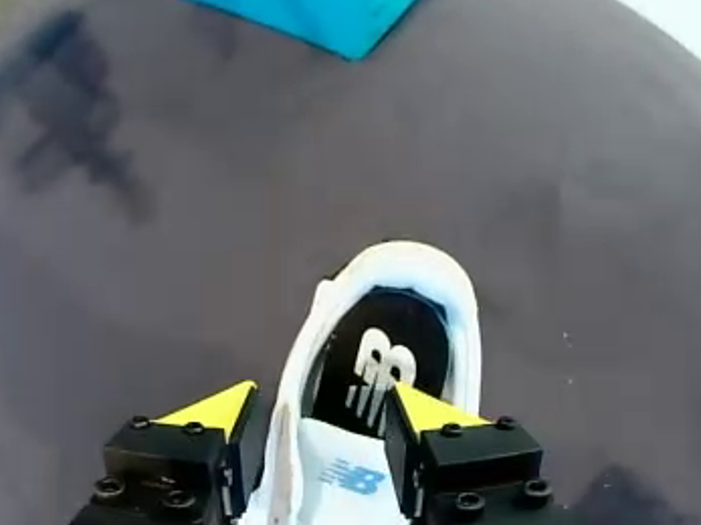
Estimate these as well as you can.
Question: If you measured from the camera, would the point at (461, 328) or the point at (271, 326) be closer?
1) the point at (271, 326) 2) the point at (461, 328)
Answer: 2) the point at (461, 328)

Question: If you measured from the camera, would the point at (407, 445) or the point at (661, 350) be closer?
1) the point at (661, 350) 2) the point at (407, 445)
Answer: 2) the point at (407, 445)

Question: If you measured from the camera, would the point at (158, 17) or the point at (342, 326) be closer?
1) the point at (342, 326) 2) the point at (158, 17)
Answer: 1) the point at (342, 326)

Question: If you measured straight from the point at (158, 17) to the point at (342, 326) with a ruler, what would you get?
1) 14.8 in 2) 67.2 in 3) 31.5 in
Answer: 1) 14.8 in

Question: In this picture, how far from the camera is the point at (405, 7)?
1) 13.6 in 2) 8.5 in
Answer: 1) 13.6 in

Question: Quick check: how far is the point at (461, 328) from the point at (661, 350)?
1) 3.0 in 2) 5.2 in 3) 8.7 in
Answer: 3) 8.7 in

